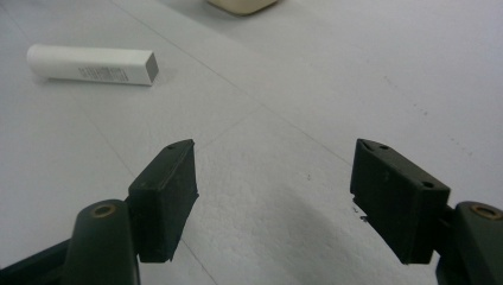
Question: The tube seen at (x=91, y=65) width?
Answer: ~2.4 centimeters

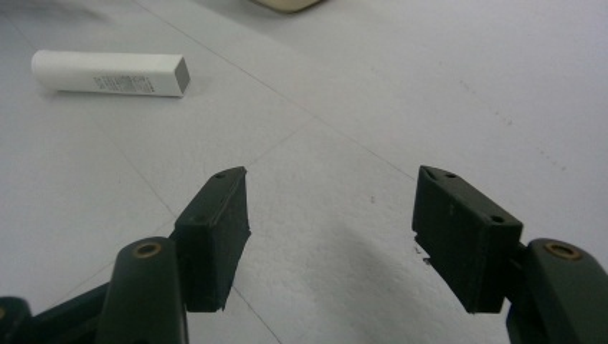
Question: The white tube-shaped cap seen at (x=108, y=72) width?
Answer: ~2.4 centimeters

